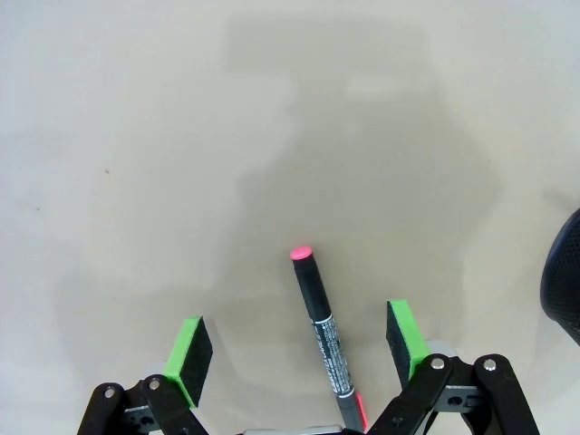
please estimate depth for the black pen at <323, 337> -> Looks like 0.146m.
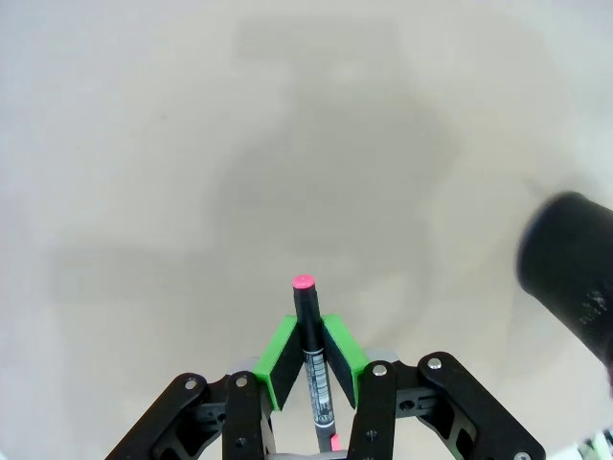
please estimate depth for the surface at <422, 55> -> Looks like 0.155m.
